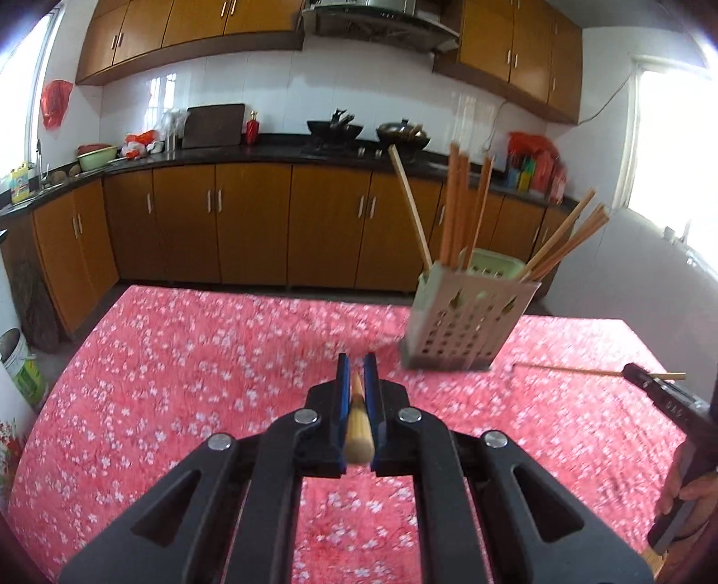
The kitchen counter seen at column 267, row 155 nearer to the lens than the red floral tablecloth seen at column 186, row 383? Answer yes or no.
No.

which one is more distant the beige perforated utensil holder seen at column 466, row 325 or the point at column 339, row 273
The point at column 339, row 273.

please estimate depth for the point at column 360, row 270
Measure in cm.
149.9 centimeters.

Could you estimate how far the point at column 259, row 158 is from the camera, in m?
1.106 meters.

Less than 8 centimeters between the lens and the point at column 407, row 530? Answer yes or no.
No.

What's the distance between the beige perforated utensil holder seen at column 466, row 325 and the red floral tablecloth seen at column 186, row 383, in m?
0.318 meters.

